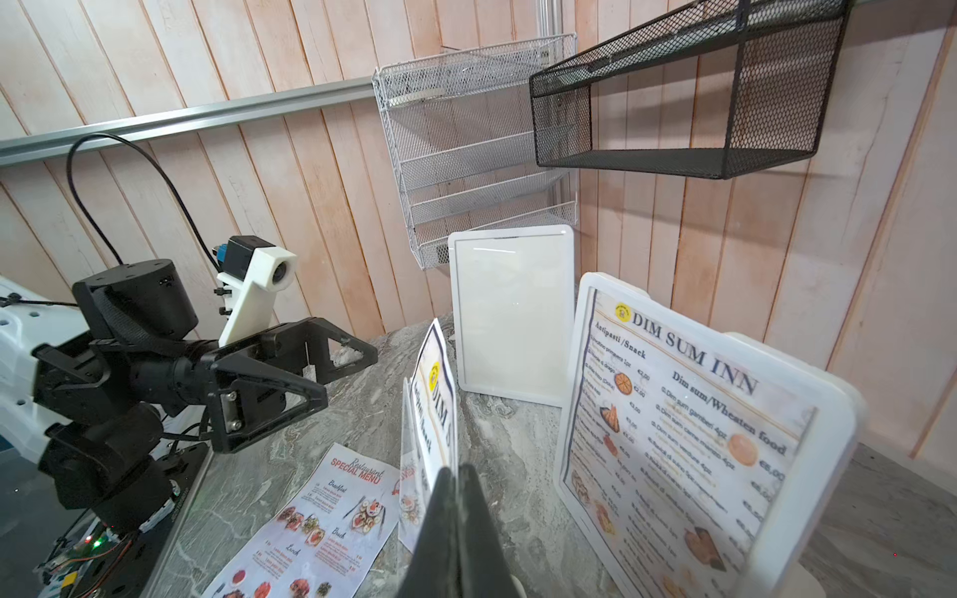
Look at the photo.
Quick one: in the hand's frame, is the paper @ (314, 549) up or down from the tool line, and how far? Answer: down 280 mm
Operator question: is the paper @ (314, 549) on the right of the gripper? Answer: nope
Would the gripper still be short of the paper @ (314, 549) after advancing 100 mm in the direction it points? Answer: yep
